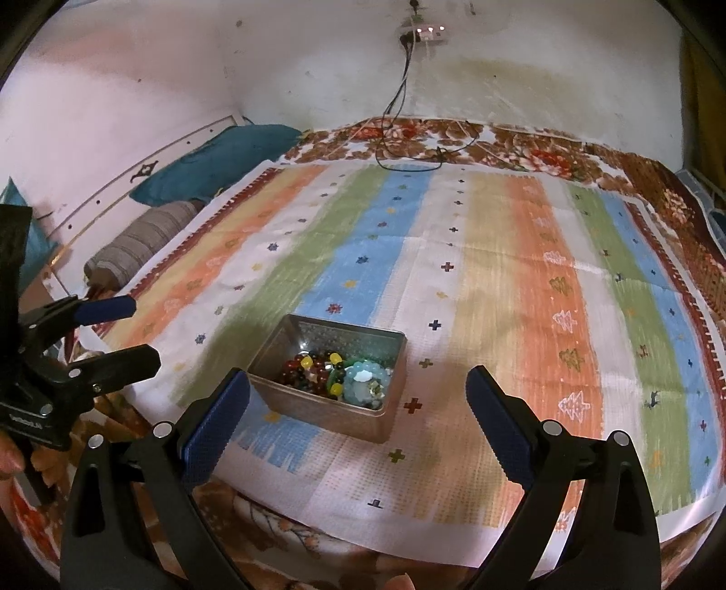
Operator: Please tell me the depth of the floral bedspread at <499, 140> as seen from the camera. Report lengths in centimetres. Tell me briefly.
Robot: 75.7cm, roughly.
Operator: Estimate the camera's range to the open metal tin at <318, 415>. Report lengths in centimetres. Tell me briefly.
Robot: Depth: 24.3cm.
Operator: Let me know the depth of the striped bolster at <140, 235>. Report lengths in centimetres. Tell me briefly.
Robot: I'd estimate 60.4cm.
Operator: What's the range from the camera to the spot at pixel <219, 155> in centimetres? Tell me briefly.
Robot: The camera is 82.5cm from the spot at pixel <219, 155>.
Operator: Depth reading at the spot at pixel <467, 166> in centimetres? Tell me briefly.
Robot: It's 71.9cm away.
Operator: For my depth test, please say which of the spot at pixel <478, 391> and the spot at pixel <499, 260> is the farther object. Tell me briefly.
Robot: The spot at pixel <499, 260>, I'd say.
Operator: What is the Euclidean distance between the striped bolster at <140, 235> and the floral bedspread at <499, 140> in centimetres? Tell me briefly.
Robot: Around 117.1cm, point to point.
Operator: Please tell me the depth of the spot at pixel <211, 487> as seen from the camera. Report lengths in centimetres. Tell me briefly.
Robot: It's roughly 19.2cm from the lens.
